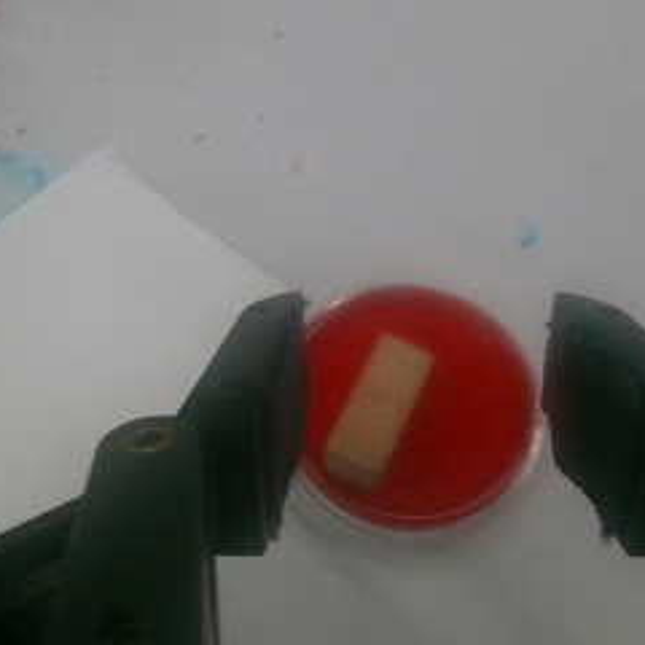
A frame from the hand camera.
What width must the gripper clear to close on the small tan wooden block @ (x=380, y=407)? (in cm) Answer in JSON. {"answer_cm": 1.6}
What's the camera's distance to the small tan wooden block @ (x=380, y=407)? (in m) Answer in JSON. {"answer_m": 0.148}
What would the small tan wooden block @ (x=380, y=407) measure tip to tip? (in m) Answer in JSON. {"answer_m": 0.039}
